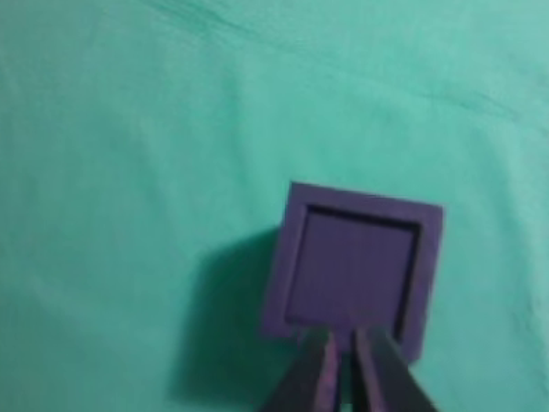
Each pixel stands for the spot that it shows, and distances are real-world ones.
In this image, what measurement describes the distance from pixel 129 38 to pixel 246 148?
0.122 metres

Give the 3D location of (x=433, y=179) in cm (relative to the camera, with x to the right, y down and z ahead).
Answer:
(9.9, -1.7, 41.3)

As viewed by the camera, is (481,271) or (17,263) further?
(17,263)

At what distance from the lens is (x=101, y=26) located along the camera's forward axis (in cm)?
49.5

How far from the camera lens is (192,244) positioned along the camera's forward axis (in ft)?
1.457

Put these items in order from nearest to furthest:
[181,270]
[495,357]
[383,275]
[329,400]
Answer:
[329,400], [383,275], [495,357], [181,270]

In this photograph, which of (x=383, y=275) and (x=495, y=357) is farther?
(x=495, y=357)

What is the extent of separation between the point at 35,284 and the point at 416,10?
308 mm

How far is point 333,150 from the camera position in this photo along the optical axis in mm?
433

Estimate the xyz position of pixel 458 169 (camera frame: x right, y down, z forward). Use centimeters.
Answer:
(11.4, -2.3, 41.0)

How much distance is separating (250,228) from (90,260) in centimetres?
10.8

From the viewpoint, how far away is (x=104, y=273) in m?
0.455

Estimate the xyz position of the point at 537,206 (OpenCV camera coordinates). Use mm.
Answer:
(157, 1, 394)

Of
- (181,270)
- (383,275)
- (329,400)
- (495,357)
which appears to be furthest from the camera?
(181,270)

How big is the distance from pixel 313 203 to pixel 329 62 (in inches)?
5.52

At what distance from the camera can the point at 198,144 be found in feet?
1.499

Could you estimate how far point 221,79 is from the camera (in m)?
0.463

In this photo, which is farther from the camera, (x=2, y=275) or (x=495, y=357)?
(x=2, y=275)

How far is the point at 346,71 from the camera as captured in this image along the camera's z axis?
1.447 ft

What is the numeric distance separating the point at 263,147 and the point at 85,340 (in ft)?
0.545

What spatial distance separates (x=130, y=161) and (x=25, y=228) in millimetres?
83

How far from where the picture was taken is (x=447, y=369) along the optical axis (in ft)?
1.283

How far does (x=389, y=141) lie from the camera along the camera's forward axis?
0.425 m
